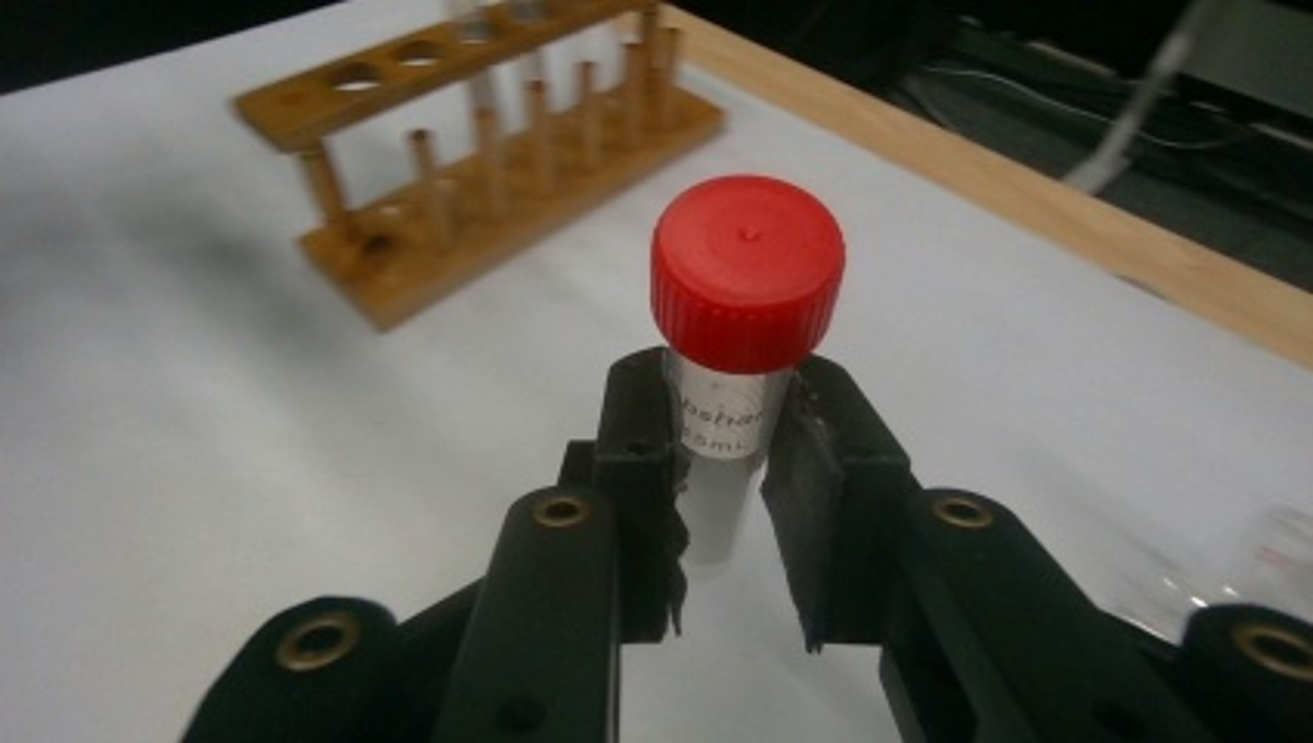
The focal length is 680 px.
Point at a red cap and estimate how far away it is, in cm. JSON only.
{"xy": [744, 239], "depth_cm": 6.0}
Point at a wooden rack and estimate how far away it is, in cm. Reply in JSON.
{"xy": [404, 246], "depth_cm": 31.1}
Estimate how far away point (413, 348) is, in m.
0.291
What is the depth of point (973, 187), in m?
0.423
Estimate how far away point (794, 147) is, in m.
0.406
